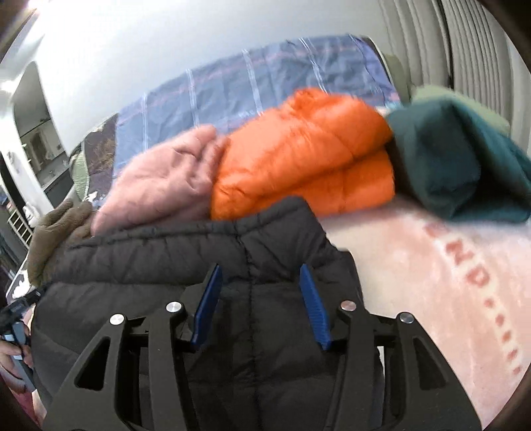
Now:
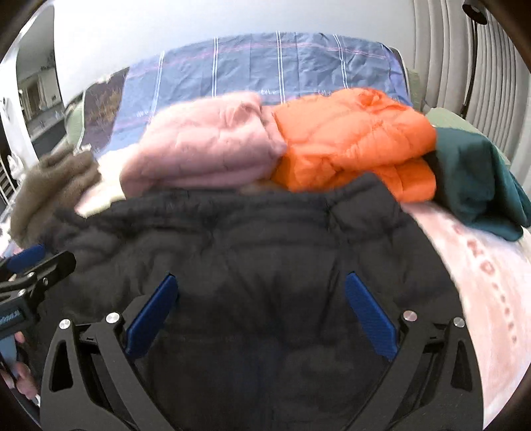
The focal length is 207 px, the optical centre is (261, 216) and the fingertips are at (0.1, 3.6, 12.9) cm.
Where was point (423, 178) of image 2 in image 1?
[373, 177]
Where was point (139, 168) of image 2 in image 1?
[102, 223]
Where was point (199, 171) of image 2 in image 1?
[144, 220]
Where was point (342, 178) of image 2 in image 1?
[261, 203]
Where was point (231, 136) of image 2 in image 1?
[163, 184]
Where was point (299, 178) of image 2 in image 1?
[218, 214]
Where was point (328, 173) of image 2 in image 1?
[242, 203]
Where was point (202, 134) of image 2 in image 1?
[141, 187]
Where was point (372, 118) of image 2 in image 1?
[295, 125]
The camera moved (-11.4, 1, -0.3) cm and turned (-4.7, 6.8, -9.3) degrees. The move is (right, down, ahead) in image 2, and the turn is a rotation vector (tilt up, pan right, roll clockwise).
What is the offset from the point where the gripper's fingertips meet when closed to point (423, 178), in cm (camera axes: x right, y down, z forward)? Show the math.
Same point in image 1: (373, 177)
Lens distortion: too large to triangulate
Depth ≈ 21.9 cm
Right of the camera ≈ 22.6 cm
Down from the camera ≈ -5.4 cm
Offset = (right, down, depth) − fingertips = (22.6, -5.4, 21.9) − (0.1, 3.6, 12.9) = (22.5, -9.0, 9.0) cm
Between the fingers? no
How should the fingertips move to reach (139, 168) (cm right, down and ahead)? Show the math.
Same point in image 1: (102, 223)
Lens distortion: too large to triangulate
Depth ≈ 21.8 cm
Right of the camera ≈ -15.1 cm
Down from the camera ≈ -5.9 cm
Offset = (right, down, depth) − fingertips = (-15.1, -5.9, 21.8) − (0.1, 3.6, 12.9) = (-15.2, -9.5, 8.9) cm
Between the fingers? no
